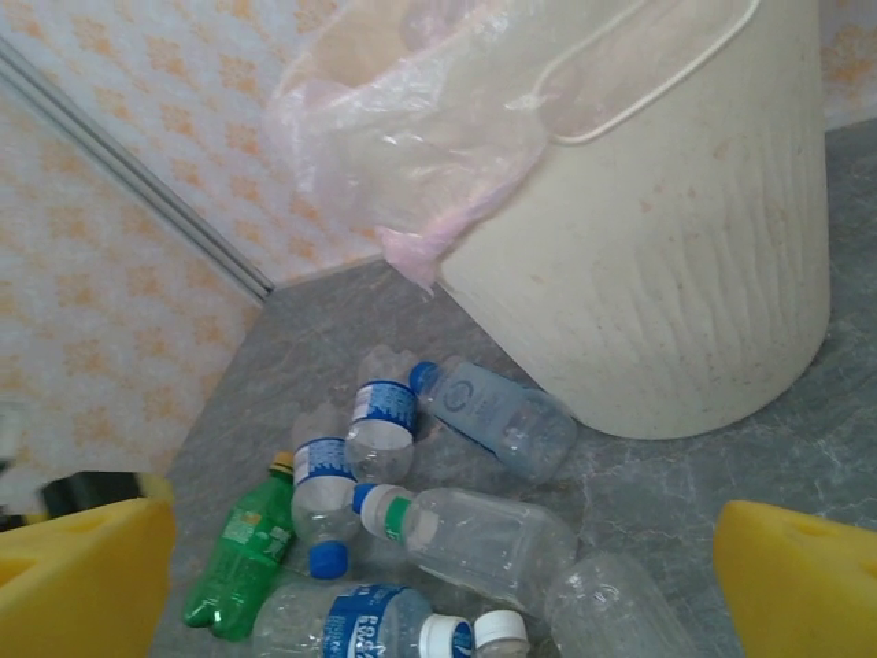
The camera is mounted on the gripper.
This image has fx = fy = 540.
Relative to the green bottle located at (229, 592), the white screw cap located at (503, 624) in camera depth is closer.
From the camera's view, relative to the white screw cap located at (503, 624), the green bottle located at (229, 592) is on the left.
